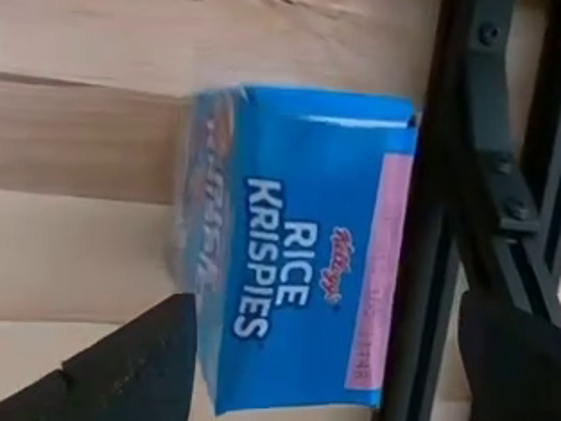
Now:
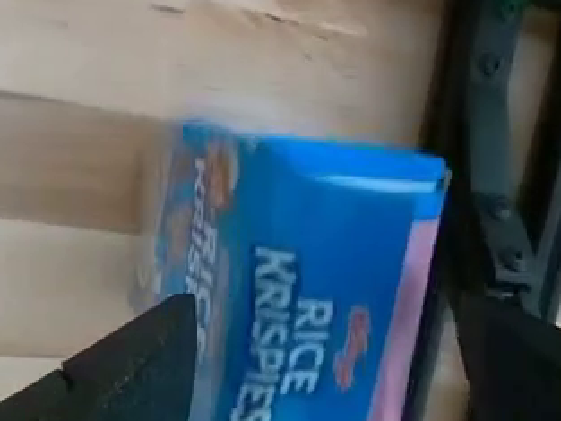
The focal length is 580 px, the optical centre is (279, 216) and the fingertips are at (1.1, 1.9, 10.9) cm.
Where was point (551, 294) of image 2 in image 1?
[555, 244]
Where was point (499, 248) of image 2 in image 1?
[501, 198]
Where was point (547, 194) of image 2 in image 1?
[547, 152]
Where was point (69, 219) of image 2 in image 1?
[105, 192]
